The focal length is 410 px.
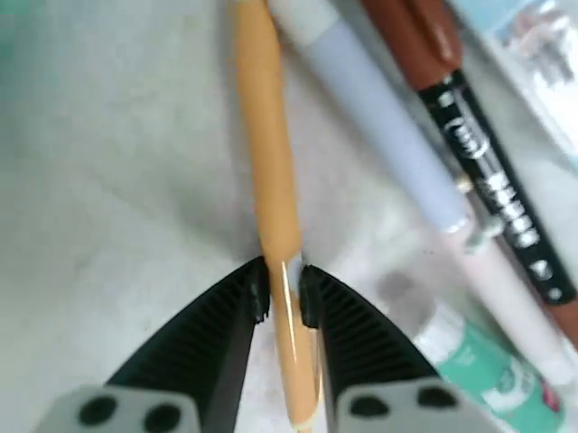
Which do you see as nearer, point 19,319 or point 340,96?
point 340,96

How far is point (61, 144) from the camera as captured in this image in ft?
0.373

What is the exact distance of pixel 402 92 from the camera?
0.112 metres

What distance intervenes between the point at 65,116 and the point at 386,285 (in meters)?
0.107

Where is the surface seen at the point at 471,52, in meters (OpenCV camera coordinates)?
(0.045, -0.042, 0.106)

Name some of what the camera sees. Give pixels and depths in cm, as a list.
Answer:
- lavender-and-white pen [403,144]: 10.9 cm
- orange pen [269,172]: 11.4 cm
- green-and-white stick [479,362]: 13.0 cm
- brown-and-black pen [488,180]: 11.4 cm

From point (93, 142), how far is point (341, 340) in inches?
3.37

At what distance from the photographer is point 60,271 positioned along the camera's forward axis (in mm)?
130

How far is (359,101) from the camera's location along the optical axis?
105mm

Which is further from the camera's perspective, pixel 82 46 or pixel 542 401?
pixel 542 401

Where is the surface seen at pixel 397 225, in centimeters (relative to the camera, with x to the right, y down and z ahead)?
(3.1, 0.3, 12.6)

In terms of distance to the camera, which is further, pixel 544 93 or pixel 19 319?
pixel 19 319

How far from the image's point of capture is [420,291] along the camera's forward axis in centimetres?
13.4

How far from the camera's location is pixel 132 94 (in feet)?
0.363

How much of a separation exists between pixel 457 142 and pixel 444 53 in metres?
0.023

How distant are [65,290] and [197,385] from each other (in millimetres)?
75

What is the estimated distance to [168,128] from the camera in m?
0.114

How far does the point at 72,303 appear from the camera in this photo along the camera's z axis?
0.444ft
